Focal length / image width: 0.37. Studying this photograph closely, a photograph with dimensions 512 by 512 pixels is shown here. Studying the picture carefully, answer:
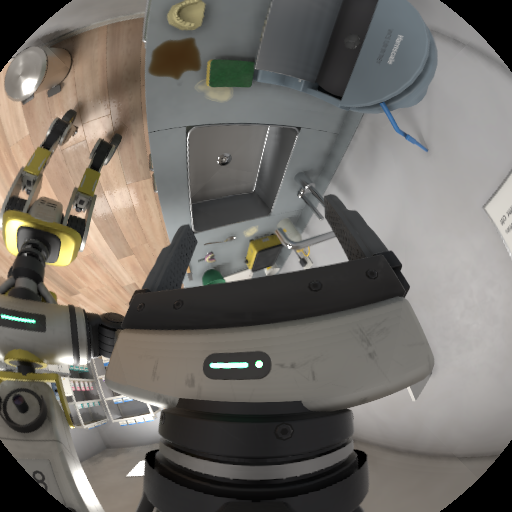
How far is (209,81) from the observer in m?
0.256

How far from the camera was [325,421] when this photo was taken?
29 mm

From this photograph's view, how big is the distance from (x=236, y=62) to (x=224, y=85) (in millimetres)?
59

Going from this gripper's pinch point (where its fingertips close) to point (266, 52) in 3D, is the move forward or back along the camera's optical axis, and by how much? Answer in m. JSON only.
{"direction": "forward", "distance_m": 0.034}

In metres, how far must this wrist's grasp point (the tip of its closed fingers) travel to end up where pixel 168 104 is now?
0.369

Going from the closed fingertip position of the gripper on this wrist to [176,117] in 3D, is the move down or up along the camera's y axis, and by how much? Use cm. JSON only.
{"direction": "up", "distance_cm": 27.7}

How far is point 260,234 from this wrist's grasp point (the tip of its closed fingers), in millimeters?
746

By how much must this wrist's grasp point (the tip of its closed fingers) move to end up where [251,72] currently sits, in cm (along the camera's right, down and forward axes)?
(-1.0, -35.6, 11.7)

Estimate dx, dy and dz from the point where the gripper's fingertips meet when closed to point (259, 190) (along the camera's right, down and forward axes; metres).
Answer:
(0.015, -0.262, 0.664)

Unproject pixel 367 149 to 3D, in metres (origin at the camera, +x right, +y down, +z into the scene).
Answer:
(0.367, -0.350, 0.481)

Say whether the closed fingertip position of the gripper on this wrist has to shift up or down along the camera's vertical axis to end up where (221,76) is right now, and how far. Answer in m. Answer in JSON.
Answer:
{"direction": "up", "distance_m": 0.329}

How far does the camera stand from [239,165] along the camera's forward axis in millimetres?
698

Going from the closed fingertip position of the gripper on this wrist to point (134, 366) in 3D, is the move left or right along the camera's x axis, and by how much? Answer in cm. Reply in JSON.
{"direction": "left", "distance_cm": 4.1}

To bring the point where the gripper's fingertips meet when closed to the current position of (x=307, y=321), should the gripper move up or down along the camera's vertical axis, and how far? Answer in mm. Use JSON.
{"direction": "down", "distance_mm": 48}

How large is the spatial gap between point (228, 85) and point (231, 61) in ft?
0.187

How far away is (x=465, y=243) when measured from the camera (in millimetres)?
280

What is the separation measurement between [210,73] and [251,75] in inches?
3.52

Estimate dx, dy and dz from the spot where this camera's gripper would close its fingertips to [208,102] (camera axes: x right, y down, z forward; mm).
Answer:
(-107, -314, 169)

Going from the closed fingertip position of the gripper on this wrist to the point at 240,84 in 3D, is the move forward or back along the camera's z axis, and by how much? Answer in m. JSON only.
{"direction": "forward", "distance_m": 0.135}

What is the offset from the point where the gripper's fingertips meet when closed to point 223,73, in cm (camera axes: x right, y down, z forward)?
(-6.5, -33.4, 10.0)
